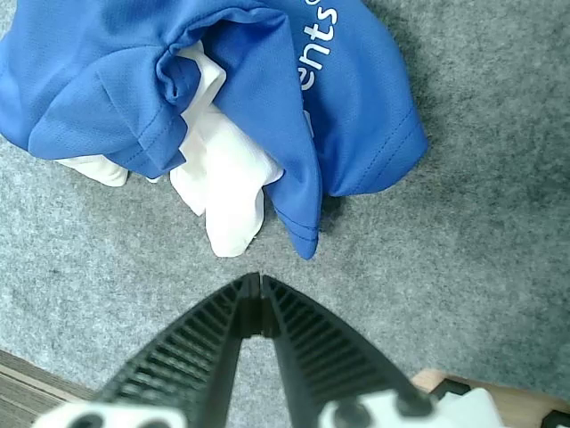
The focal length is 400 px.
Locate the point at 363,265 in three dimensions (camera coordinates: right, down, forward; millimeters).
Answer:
(48, 30, 240)

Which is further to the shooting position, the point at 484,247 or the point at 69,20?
the point at 484,247

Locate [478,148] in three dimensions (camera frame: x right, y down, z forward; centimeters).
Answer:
(10.6, -3.6, 21.9)

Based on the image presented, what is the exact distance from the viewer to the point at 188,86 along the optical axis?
0.183 meters

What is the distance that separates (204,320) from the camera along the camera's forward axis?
0.109m

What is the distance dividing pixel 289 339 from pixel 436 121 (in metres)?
0.172

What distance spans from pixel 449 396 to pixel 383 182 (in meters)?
0.126

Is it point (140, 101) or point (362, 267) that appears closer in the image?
point (140, 101)

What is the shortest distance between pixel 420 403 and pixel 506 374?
177mm

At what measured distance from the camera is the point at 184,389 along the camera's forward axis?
0.277 ft

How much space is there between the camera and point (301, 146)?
198mm

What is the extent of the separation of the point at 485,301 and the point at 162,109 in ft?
0.633

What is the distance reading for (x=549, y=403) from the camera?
0.716 feet

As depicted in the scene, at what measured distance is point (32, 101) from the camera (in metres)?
0.205

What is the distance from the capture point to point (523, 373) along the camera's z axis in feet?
0.705

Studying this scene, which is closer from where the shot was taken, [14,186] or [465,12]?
[465,12]

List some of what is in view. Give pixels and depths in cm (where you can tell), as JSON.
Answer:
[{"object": "white cotton shirt", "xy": [227, 178], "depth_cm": 21.9}, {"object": "grey felt counter", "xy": [481, 259], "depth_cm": 22.0}, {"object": "crumpled blue mesh shirt", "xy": [347, 117]}]

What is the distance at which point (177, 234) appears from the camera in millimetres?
276
